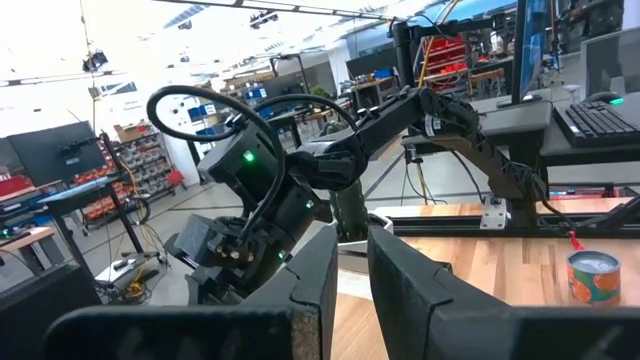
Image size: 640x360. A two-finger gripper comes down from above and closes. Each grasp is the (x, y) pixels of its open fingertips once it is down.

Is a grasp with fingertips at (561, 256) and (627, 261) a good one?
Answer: No

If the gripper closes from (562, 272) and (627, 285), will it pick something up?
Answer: Yes

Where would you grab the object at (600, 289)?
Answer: [[559, 274], [631, 283]]

